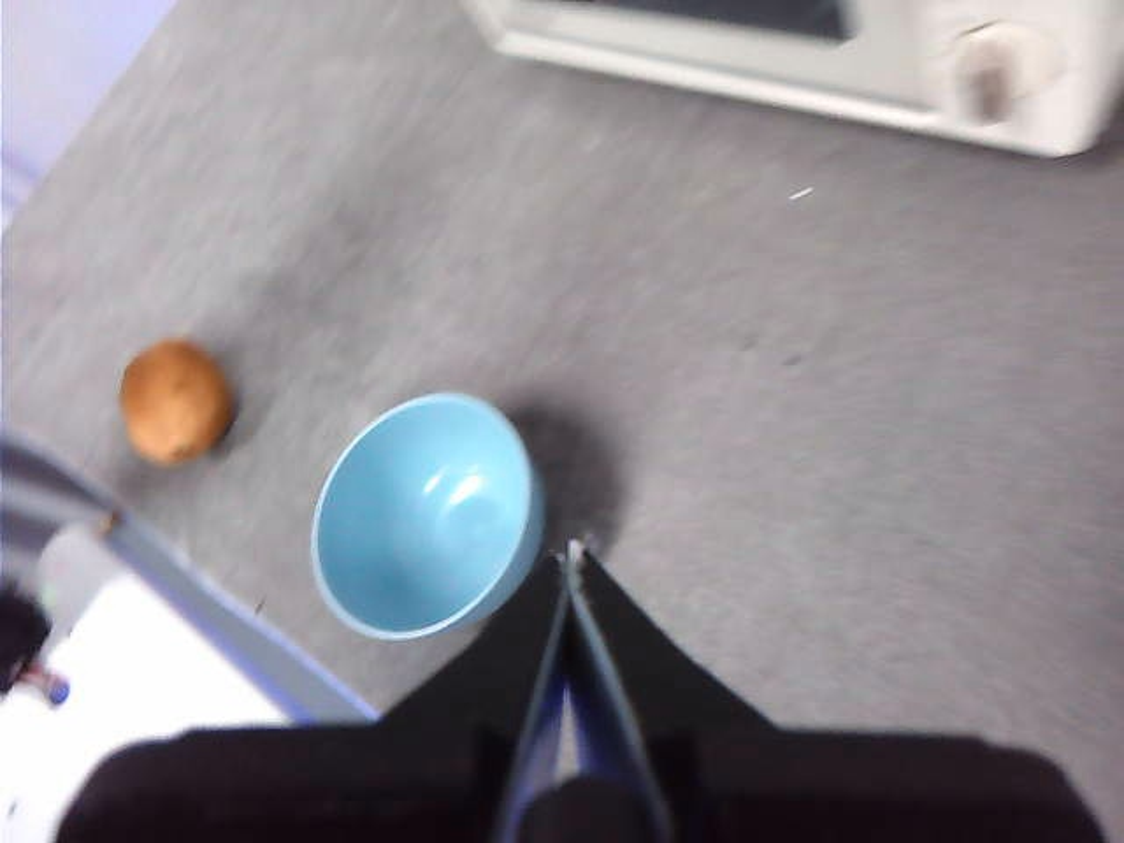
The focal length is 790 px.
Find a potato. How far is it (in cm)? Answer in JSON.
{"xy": [178, 404], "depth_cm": 48.9}
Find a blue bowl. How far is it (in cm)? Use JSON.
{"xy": [427, 522], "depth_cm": 43.4}
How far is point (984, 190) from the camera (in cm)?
38.7
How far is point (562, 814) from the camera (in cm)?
7.2
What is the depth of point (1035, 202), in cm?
37.5
